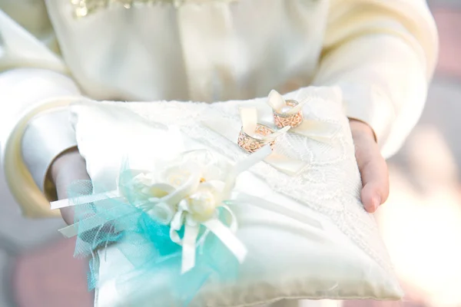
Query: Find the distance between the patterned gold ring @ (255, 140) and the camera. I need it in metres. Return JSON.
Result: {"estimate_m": 0.420}
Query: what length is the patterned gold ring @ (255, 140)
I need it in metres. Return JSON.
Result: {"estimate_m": 0.021}
